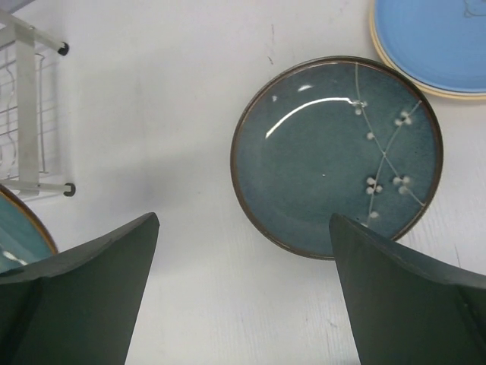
To get the light blue plate at (433, 38) over to the teal plate at (339, 136), would it have to go right or left in the image?
left
Relative to the photo, should the teal plate at (339, 136) be pushed down or up so it arrives at the light blue plate at (433, 38)?
up
